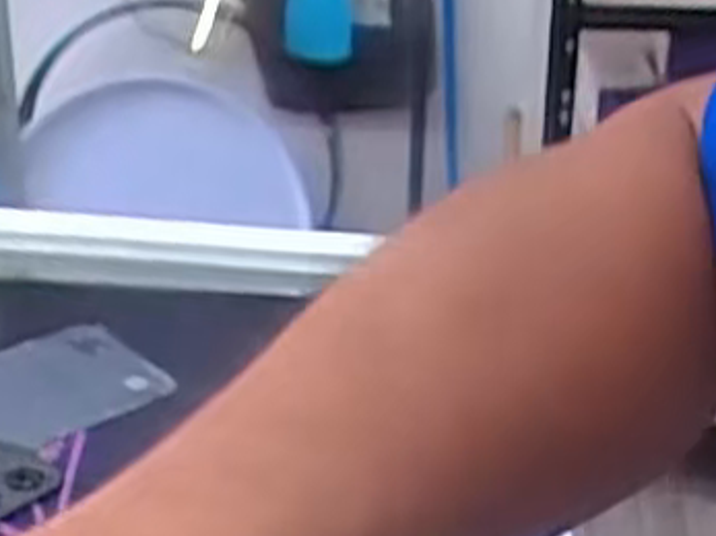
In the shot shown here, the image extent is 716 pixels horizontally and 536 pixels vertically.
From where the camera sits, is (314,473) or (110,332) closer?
(314,473)

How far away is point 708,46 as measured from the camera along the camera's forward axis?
88.15 inches

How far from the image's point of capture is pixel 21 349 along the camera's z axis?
614 millimetres

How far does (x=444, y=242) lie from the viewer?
332 millimetres

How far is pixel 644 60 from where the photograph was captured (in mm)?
2249

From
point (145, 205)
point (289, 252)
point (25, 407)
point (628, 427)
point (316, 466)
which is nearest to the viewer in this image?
point (316, 466)

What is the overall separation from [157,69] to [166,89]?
2.64 inches

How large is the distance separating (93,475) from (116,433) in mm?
35

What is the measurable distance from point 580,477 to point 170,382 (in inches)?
11.64

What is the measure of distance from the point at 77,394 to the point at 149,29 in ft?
5.428

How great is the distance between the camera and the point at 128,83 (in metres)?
2.280

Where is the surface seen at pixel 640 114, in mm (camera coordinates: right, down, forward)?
(72, -39, 371)

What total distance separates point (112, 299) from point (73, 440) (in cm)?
11.3

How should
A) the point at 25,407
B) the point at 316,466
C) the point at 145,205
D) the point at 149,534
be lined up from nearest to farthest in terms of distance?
1. the point at 149,534
2. the point at 316,466
3. the point at 25,407
4. the point at 145,205

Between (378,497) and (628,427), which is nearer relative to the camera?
(378,497)

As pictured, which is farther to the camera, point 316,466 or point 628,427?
point 628,427

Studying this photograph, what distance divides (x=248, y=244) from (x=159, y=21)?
150.6 centimetres

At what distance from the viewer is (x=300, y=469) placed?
0.867 ft

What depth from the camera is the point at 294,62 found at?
2.225 metres

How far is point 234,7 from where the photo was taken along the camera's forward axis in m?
2.166

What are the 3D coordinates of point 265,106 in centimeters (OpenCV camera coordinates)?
(-15.1, -26.4, 232.7)

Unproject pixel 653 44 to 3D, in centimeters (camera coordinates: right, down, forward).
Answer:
(44.1, -33.6, 218.1)

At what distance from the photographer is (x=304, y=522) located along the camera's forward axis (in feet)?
0.834
